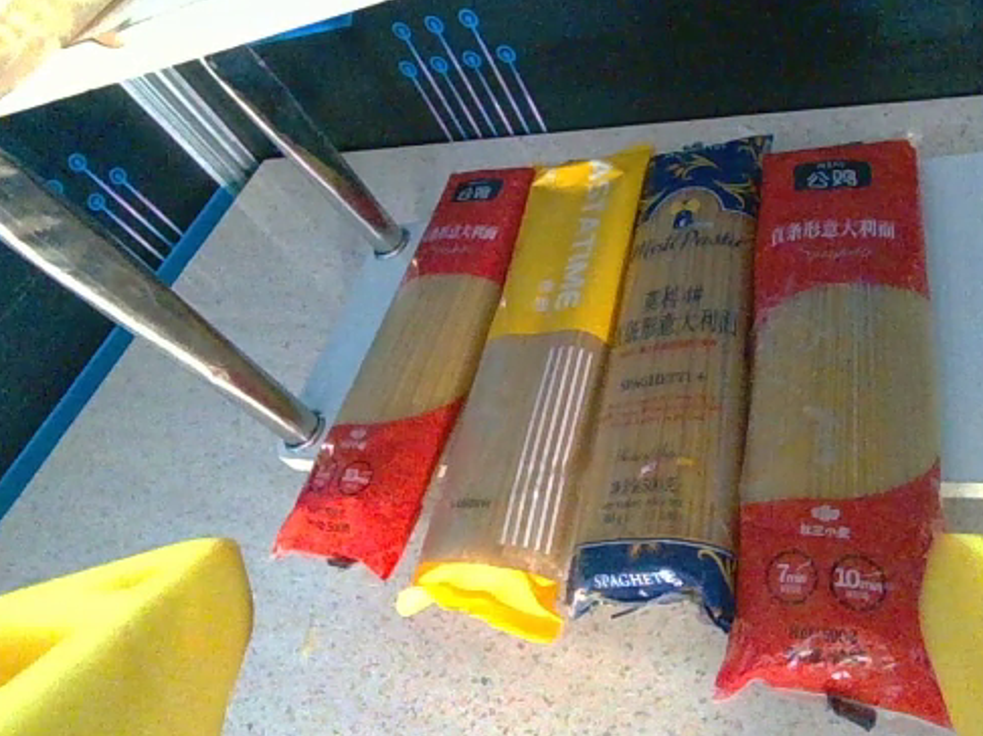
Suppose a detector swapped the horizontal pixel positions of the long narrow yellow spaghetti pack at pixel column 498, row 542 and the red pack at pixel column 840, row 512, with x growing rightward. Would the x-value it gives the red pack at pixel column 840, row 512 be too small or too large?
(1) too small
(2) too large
1
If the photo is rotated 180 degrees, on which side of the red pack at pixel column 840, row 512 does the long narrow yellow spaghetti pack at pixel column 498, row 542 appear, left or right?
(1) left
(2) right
2
